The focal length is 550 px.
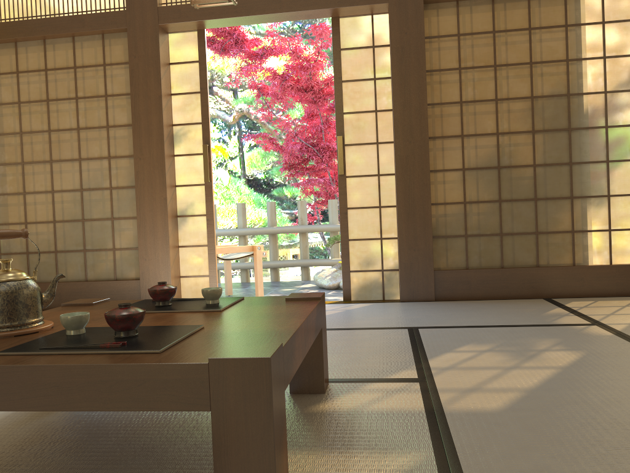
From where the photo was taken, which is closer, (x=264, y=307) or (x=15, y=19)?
(x=264, y=307)

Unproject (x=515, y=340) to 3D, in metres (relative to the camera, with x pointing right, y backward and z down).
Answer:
(0.98, -2.66, 0.51)

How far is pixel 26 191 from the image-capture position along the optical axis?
4.55 m

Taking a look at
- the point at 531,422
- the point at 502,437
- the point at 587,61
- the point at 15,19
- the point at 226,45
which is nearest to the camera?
the point at 502,437

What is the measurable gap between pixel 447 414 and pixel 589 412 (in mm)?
428

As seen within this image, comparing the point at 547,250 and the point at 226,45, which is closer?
the point at 547,250

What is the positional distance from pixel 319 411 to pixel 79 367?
2.86 feet

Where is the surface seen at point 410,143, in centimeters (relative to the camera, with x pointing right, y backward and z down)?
(71, -405, -69)

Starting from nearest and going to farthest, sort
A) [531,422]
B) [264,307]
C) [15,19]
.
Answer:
[531,422] → [264,307] → [15,19]

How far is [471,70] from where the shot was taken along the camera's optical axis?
4.07 metres

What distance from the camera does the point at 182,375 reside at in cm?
112

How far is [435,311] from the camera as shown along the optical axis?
11.7ft

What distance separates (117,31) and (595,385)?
4.16 meters

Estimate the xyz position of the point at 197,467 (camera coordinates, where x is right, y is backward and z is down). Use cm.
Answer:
(-30, -141, 59)

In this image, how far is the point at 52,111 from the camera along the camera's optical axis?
14.8 ft

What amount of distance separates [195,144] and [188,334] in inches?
130

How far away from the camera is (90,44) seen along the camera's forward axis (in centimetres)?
444

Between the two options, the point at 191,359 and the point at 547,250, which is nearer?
the point at 191,359

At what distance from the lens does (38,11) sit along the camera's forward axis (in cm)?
449

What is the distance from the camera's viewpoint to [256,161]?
10459 mm

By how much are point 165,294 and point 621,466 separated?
1.42 metres

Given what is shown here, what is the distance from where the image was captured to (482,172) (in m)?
4.08

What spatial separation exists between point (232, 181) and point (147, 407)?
9.46m
